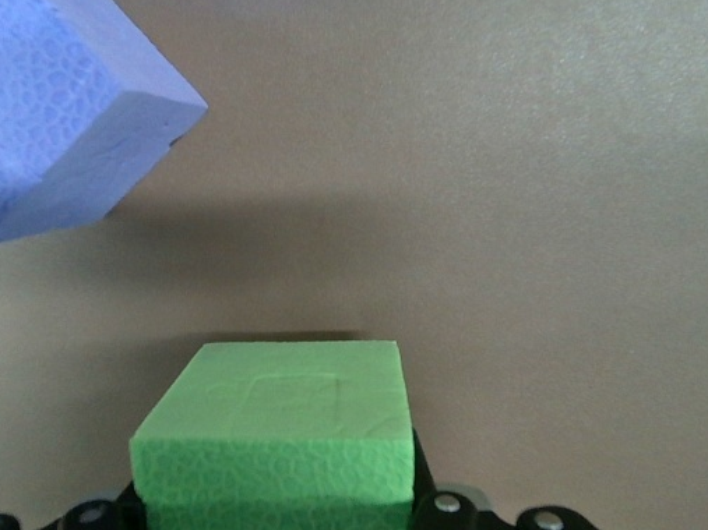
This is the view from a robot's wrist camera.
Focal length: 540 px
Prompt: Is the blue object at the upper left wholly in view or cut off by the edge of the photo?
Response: It is cut off by the edge of the photo.

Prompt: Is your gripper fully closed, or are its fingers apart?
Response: Its black fingers are apart, with a green block between them.

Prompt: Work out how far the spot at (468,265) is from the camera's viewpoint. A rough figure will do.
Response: 18 cm

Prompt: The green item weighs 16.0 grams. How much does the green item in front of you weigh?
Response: 16.0 grams

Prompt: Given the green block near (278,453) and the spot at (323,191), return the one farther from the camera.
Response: the spot at (323,191)

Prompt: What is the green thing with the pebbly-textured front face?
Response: It is a block that looks like foam.

